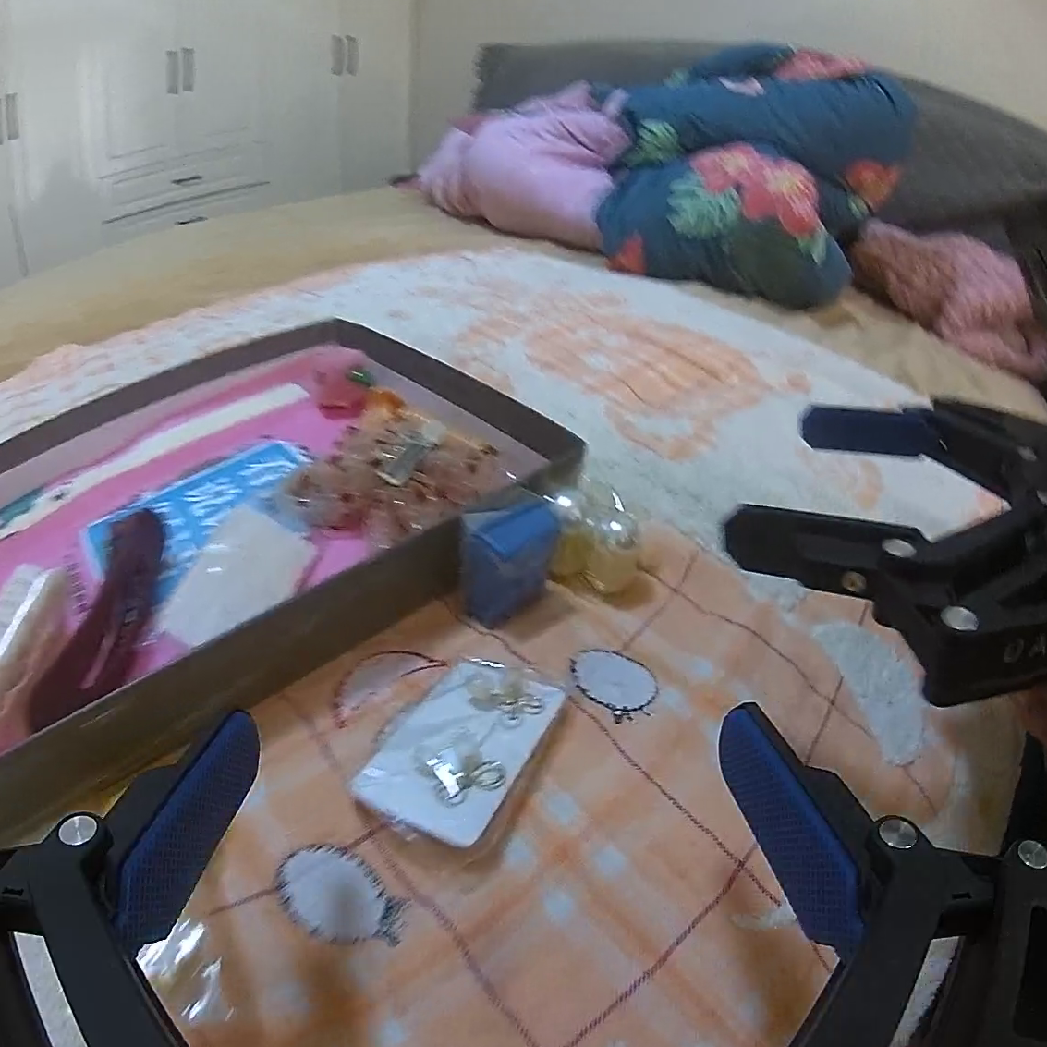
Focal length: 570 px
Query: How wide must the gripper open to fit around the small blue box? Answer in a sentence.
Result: The small blue box measures 3.2 cm across.
